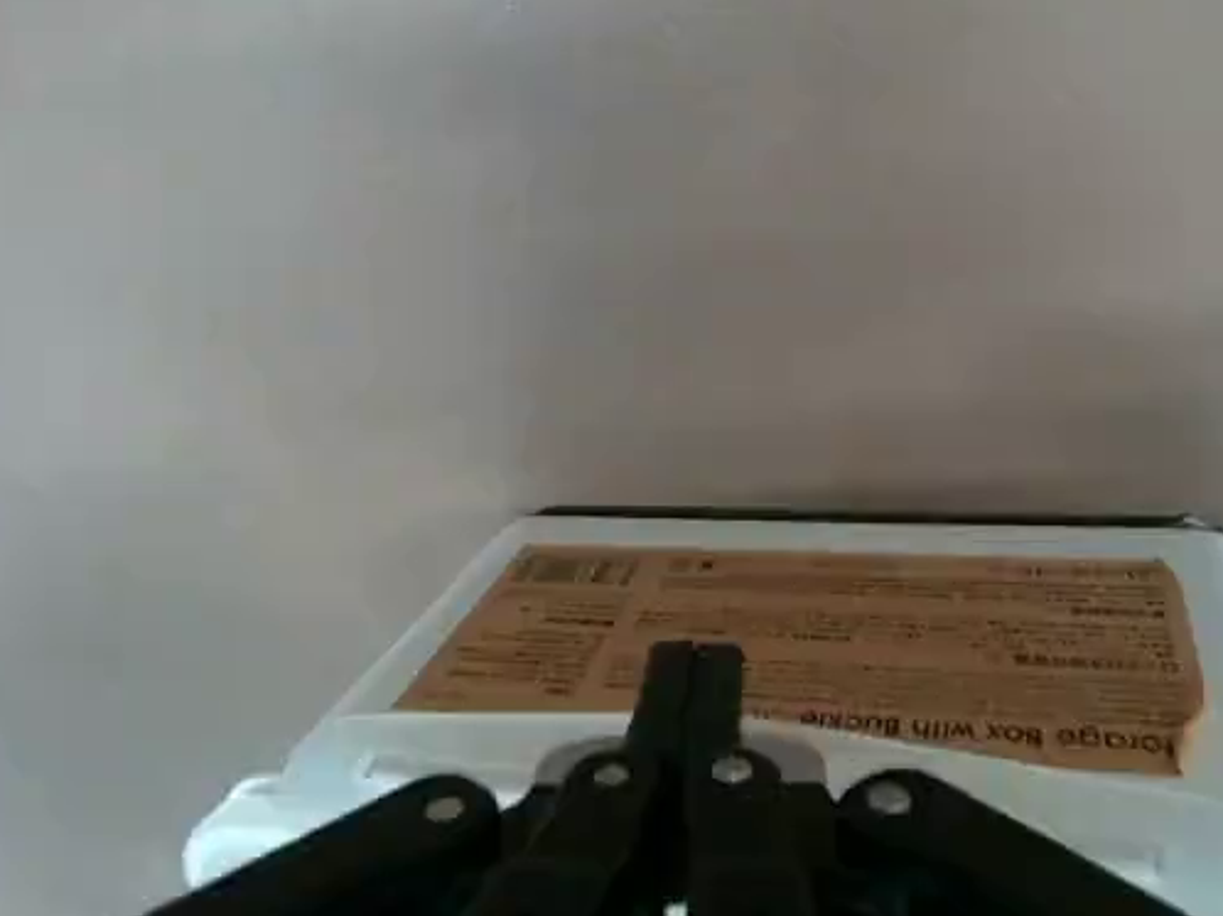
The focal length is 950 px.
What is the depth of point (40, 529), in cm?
32.9
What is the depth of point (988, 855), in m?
0.09
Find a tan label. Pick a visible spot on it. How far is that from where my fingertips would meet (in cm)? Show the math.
Where the fingertips would meet: at (702, 683), depth: about 15.6 cm
Tan label: at (1059, 664), depth: about 17.8 cm
Forward = object depth - fingertip depth = 17.8 - 15.6 = 2.2 cm
Right of the fingertips: about 6.6 cm
Down from the fingertips: about 0.5 cm
Straight-line distance = sqrt(forward^2 + right^2 + down^2) = sqrt(2.2^2 + 6.6^2 + 0.5^2) = 7.0 cm
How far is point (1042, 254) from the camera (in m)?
0.20
